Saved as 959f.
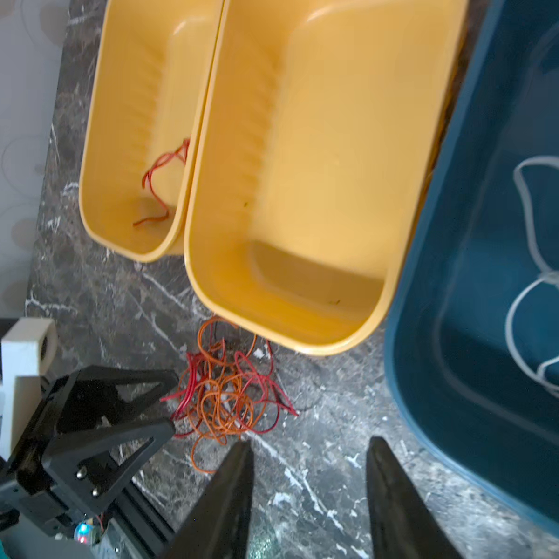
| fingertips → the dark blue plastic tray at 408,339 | 0.097 m |
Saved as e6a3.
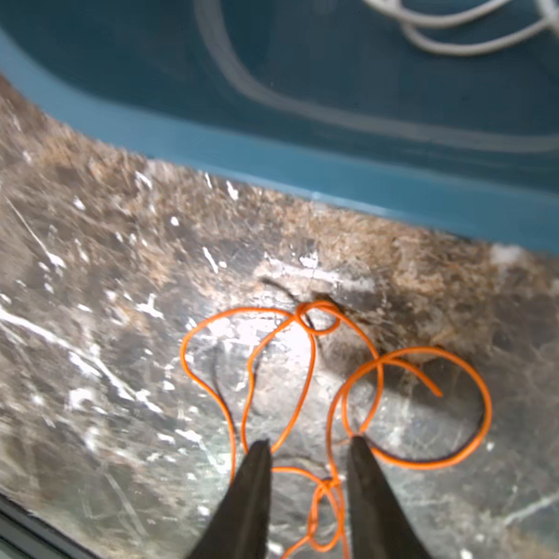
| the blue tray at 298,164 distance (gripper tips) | 0.084 m |
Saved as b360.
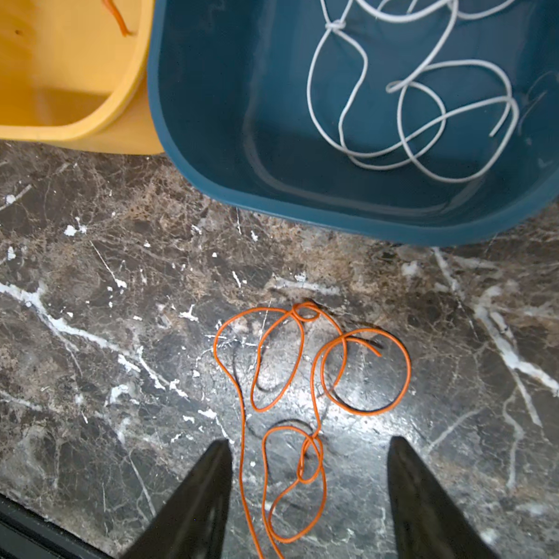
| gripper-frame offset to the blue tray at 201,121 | left by 0.050 m; up by 0.082 m; forward by 0.104 m |
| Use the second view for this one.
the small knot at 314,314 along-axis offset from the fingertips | 0.037 m |
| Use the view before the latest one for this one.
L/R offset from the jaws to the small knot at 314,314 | right by 0.003 m |
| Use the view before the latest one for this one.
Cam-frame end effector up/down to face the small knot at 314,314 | up |
